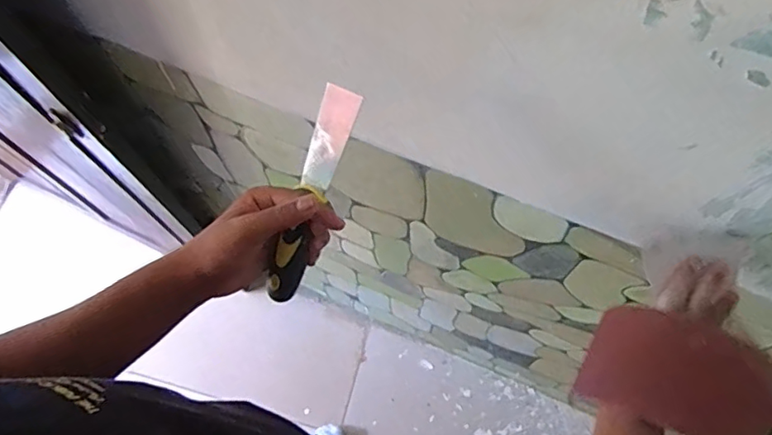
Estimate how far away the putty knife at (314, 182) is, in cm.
46.7
